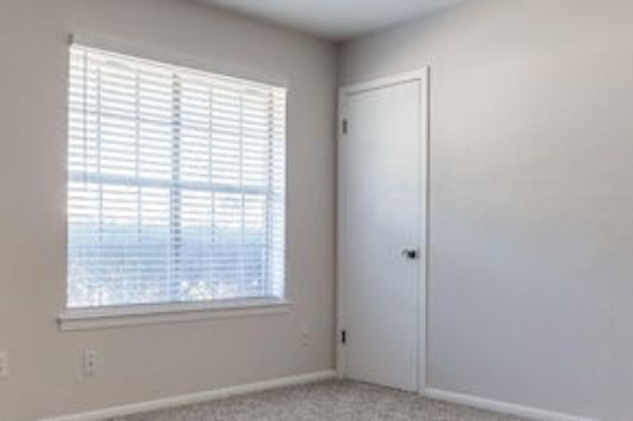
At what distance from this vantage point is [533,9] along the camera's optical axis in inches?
153

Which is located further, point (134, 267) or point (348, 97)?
point (348, 97)

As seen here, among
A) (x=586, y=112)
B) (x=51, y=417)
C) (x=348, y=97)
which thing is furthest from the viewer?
(x=348, y=97)

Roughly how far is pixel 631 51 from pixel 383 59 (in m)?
1.48

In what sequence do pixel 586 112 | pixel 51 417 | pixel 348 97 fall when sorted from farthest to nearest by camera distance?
pixel 348 97, pixel 586 112, pixel 51 417

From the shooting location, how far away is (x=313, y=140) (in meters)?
4.61

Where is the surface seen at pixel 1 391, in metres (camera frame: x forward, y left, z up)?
(2.92, 1.51, -0.86)

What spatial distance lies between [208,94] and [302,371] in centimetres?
191

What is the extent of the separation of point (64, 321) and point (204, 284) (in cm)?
94

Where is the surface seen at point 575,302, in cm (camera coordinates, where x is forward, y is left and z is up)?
(365, -130, -49)

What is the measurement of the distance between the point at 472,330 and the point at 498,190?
813 millimetres

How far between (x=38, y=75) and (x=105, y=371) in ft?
5.10

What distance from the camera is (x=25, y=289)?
304 centimetres

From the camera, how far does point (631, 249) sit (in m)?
3.49

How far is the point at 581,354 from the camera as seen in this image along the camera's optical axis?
3.60 metres

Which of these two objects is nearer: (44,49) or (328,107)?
(44,49)

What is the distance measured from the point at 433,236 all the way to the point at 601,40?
4.38 ft

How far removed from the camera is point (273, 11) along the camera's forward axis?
4.15 m

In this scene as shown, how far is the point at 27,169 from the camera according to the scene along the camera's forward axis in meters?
3.09

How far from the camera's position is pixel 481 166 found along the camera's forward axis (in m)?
4.06

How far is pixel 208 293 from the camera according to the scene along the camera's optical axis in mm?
3919

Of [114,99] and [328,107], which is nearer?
[114,99]

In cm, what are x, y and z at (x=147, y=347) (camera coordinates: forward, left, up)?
(354, 94, -76)
